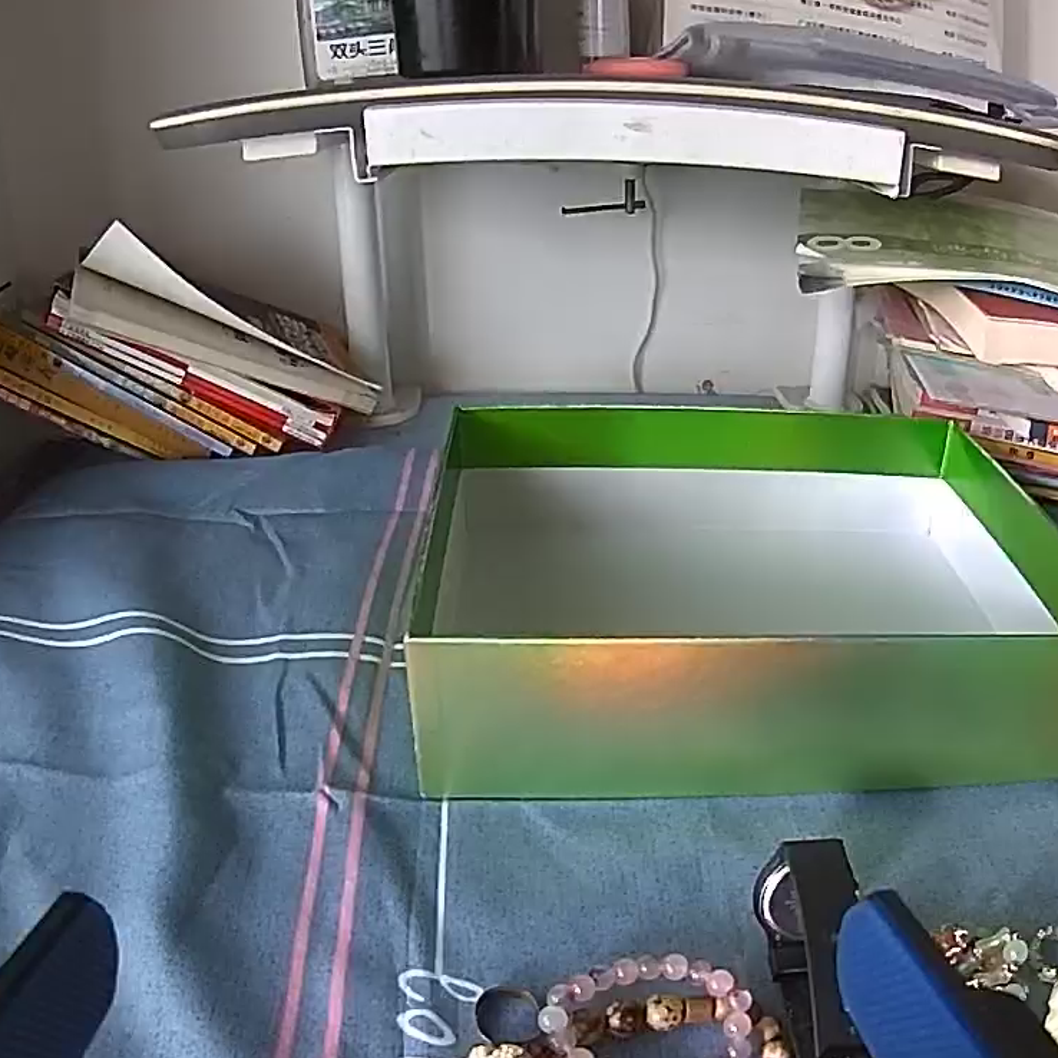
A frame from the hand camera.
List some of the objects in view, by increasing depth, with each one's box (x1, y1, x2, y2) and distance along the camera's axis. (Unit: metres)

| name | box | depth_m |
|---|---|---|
| black ring | [473, 986, 540, 1045] | 0.246 |
| book | [69, 221, 380, 413] | 0.485 |
| book | [46, 291, 338, 447] | 0.556 |

